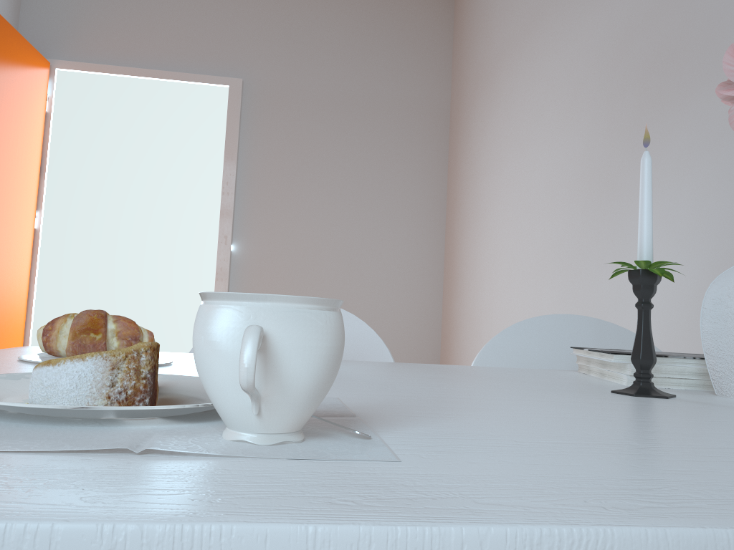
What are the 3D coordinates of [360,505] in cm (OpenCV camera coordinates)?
(0, 8, 21)

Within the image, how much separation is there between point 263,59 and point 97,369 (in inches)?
126

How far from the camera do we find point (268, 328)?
29 cm

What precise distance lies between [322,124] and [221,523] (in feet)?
10.7

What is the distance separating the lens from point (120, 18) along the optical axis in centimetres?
324

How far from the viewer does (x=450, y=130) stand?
11.2ft

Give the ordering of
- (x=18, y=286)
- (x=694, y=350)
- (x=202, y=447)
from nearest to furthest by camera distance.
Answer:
(x=202, y=447)
(x=694, y=350)
(x=18, y=286)

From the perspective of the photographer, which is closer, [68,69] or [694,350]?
[694,350]

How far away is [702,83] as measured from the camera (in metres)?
1.43

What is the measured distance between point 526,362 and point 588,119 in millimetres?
1064

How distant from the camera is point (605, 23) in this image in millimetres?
1872

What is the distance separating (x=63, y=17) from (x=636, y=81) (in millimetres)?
2779

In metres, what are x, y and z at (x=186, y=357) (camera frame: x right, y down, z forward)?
(-0.22, 0.12, 0.88)

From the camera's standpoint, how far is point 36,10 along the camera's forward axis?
3187 millimetres

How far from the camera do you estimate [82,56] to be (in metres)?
3.20

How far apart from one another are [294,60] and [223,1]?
48 cm

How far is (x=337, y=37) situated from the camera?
3.39 metres

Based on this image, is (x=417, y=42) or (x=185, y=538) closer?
(x=185, y=538)

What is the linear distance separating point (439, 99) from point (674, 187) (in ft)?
6.86

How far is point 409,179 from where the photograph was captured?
339 centimetres

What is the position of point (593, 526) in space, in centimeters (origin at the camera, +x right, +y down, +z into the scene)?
(8, 8, 20)

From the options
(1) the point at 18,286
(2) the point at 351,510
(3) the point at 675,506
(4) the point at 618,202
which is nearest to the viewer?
(2) the point at 351,510
